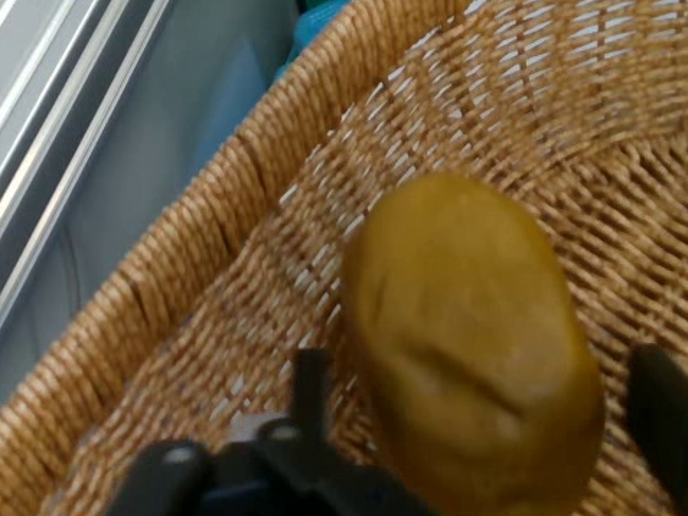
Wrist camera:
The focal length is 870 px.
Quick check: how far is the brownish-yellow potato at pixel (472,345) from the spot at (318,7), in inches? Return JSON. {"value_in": 22.0}
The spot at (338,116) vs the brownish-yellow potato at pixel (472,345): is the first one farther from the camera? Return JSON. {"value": true}
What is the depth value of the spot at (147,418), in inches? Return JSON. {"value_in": 8.3}
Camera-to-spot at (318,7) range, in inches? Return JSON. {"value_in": 27.5}
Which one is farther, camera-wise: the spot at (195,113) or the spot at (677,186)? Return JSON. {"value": "spot at (195,113)"}
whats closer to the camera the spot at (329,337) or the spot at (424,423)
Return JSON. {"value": "spot at (424,423)"}
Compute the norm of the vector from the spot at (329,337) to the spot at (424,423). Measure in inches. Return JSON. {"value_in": 2.5}
